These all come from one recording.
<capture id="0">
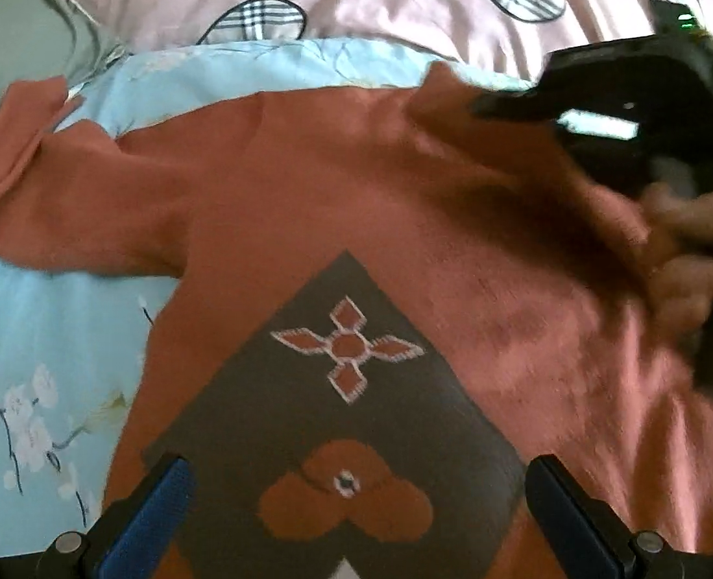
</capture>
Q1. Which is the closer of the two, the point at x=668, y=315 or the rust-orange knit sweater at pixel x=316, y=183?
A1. The point at x=668, y=315.

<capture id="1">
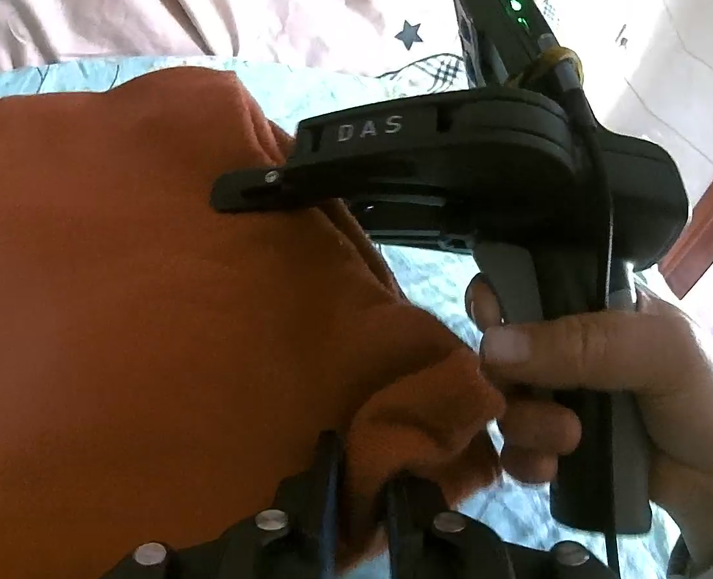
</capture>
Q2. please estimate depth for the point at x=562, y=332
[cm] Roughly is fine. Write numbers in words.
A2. Ten centimetres.

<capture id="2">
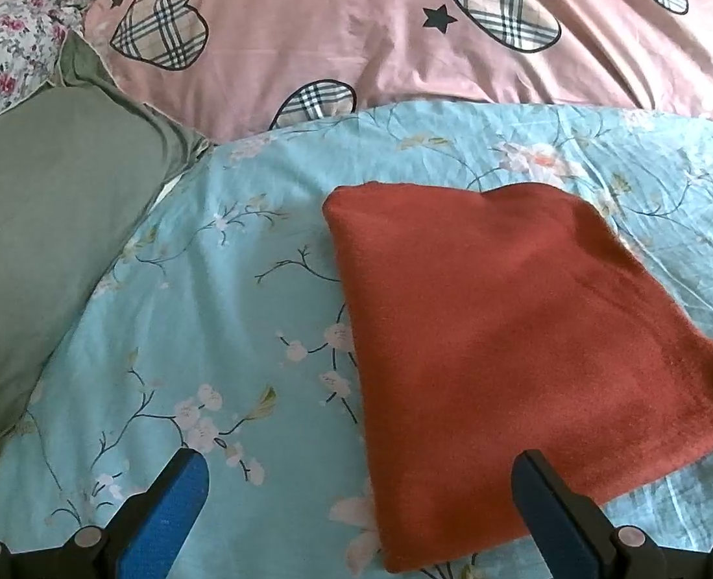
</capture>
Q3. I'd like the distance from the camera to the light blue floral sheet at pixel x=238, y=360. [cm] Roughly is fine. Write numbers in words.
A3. Twenty-nine centimetres.

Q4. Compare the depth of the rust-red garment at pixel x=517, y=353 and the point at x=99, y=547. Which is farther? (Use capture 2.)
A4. The rust-red garment at pixel x=517, y=353.

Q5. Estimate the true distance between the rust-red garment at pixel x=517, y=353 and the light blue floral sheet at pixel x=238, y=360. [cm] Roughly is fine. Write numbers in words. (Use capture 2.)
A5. Twenty centimetres.

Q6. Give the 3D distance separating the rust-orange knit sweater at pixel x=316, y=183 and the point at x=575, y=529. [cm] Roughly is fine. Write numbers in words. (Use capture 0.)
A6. Twenty-five centimetres.

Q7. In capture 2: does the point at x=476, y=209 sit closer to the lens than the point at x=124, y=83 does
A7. Yes.

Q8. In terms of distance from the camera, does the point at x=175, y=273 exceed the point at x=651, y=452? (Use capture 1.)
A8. Yes.

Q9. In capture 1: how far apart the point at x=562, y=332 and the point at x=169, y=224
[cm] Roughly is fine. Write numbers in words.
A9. Fifteen centimetres.

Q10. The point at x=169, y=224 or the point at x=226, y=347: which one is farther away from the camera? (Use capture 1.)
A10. The point at x=169, y=224.

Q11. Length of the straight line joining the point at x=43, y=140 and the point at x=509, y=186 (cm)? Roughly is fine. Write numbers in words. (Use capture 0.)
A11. Forty-three centimetres.

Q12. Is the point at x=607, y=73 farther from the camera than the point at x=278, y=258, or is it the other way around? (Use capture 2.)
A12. The point at x=607, y=73.

